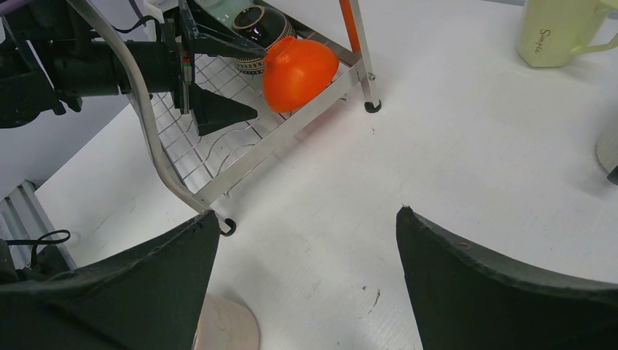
compared to the dish rack seen at 215,158, the mug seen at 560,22 is more to the right in this shot.
The side of the image the mug must move toward to reach the orange bowl seen at 301,62 is the left.
Considering only the image's vertical axis, the way the orange bowl seen at 301,62 lies from the dish rack seen at 215,158 is up.
Pushing the dish rack seen at 215,158 to the mug moves it, in depth from the camera, closer
the on-screen vertical direction for getting the dish rack seen at 215,158 to the mug is up
